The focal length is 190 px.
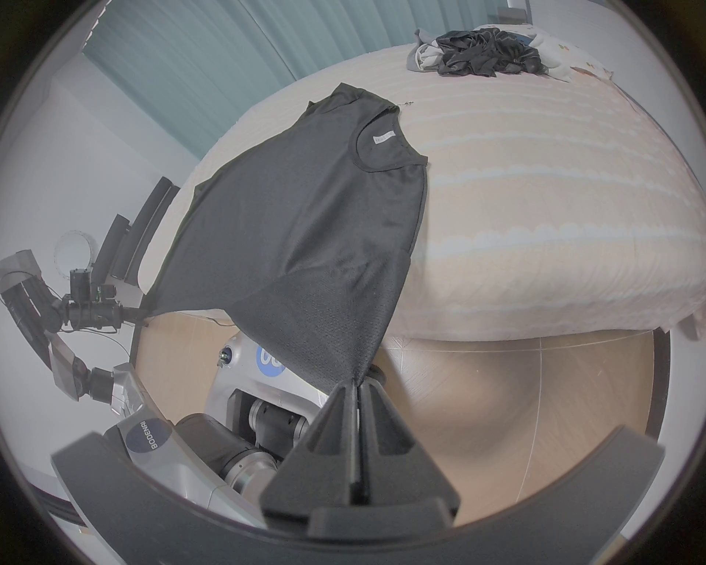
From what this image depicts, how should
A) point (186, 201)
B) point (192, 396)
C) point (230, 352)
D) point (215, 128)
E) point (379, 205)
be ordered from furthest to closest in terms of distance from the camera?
point (215, 128)
point (192, 396)
point (186, 201)
point (230, 352)
point (379, 205)

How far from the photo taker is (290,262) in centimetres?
19.5

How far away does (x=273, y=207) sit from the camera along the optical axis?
247mm

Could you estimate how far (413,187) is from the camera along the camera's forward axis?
17.7cm

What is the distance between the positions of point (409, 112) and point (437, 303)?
0.306m

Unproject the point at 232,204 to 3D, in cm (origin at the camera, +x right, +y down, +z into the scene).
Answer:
(-22.5, -14.4, 30.4)

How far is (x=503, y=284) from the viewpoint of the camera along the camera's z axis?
138 mm

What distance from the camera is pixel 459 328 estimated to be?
0.205m

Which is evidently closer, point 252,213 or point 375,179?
point 375,179

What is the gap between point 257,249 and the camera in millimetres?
232

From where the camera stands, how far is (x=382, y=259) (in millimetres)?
163

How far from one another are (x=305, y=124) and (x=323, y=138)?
0.398 ft

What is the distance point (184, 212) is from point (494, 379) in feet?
3.556

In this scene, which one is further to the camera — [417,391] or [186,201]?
[186,201]

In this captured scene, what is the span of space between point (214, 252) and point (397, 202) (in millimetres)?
294

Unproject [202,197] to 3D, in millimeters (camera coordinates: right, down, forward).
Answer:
(-399, -223, 397)

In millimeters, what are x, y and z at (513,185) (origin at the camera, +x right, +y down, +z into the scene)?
(154, -93, 138)

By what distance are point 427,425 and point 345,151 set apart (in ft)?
2.145

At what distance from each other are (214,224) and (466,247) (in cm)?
40.4

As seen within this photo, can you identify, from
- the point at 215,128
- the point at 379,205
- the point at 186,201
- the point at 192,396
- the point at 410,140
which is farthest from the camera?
the point at 215,128

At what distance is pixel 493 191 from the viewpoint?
14.4 cm

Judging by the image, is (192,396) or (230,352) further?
(192,396)
